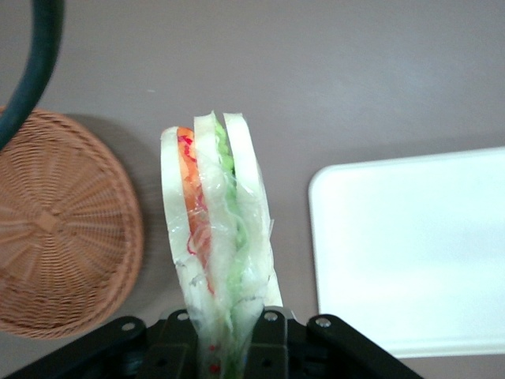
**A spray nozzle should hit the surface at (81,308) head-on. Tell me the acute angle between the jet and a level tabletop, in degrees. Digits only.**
31

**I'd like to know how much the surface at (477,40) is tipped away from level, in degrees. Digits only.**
0

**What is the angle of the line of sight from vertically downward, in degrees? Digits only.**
9

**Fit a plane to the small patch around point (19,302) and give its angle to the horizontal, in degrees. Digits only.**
60

